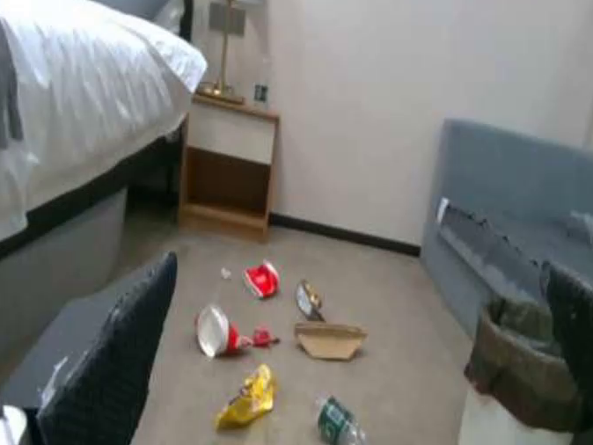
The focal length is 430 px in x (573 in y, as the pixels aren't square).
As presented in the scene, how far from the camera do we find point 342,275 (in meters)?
1.751

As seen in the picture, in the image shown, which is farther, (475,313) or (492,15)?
(492,15)

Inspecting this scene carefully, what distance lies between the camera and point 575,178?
194.8 cm

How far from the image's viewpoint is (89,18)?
1109 millimetres

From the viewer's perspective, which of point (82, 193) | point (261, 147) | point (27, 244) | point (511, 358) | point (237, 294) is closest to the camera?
point (511, 358)

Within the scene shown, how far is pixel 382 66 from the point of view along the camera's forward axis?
81.17 inches

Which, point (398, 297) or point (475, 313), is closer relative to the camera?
point (475, 313)

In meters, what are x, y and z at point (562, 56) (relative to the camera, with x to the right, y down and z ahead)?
(1.287, -0.599, 2.077)

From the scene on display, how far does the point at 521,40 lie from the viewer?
2.055m

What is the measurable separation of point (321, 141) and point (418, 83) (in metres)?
0.504

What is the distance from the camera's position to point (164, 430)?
79.9 centimetres

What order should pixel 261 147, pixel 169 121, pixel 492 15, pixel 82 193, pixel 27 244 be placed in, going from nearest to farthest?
1. pixel 27 244
2. pixel 82 193
3. pixel 169 121
4. pixel 261 147
5. pixel 492 15

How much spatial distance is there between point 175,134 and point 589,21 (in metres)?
1.969

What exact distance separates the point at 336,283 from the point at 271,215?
60.9 centimetres

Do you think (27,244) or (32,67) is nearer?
(32,67)

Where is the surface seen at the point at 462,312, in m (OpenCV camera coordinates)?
(0.619, 0.252, 1.571)

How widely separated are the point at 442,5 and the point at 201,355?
1663 mm

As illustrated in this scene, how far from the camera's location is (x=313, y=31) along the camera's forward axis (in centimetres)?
203.1

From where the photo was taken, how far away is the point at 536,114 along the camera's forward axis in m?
2.116

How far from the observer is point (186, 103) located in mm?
1606

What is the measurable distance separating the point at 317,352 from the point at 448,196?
1156mm

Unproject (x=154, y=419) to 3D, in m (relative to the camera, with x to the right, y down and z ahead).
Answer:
(-0.274, 0.287, 0.819)

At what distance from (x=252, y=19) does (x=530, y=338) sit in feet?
5.159
